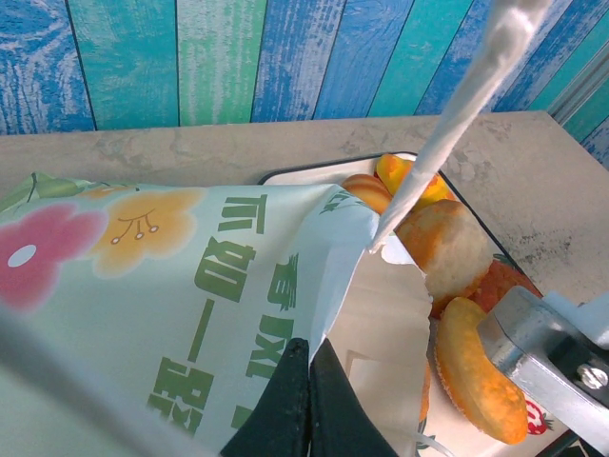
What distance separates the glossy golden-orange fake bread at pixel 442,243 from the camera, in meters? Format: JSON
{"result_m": 0.341}
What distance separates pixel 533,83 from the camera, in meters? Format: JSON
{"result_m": 0.673}
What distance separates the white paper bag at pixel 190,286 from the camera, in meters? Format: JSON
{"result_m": 0.201}
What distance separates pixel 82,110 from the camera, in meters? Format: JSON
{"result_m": 0.415}
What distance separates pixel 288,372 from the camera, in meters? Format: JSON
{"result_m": 0.073}
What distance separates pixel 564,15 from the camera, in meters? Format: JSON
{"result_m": 0.570}
